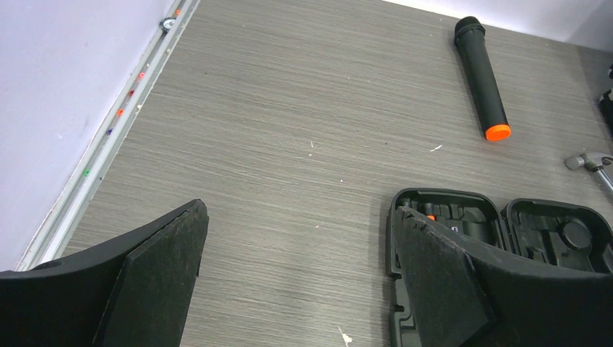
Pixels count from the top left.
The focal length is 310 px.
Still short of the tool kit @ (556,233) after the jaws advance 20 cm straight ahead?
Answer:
no
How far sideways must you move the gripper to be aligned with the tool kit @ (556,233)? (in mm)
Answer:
326 mm to the right
